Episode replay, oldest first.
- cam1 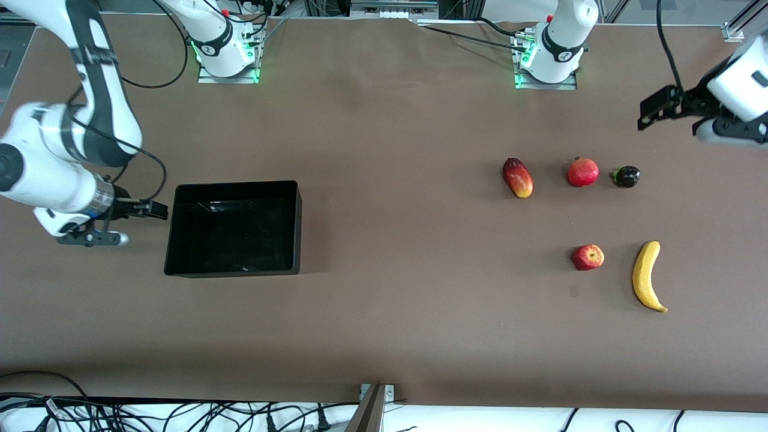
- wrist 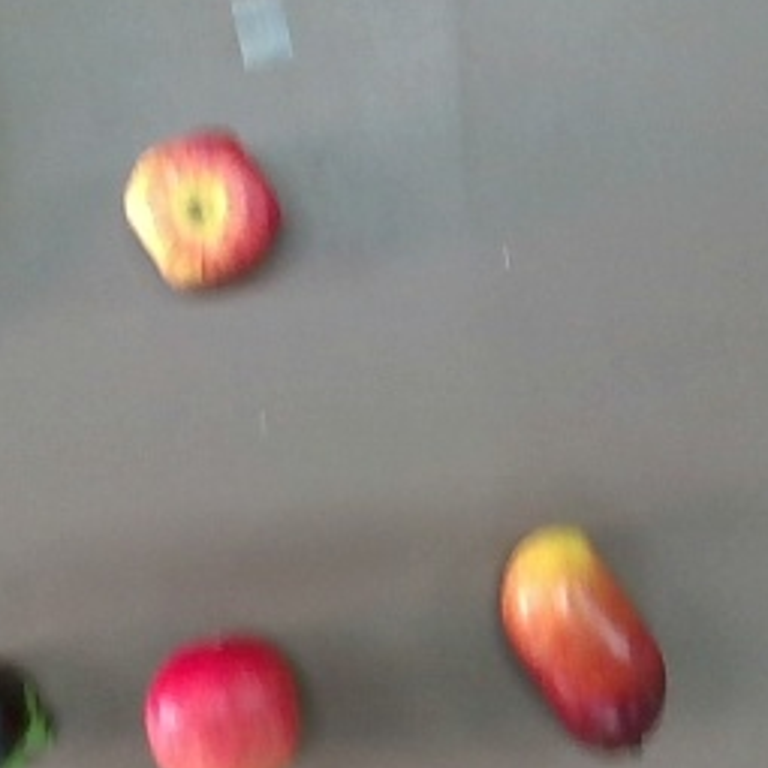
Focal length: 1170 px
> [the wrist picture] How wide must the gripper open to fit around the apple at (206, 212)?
Around 6.4 cm, I'd say.
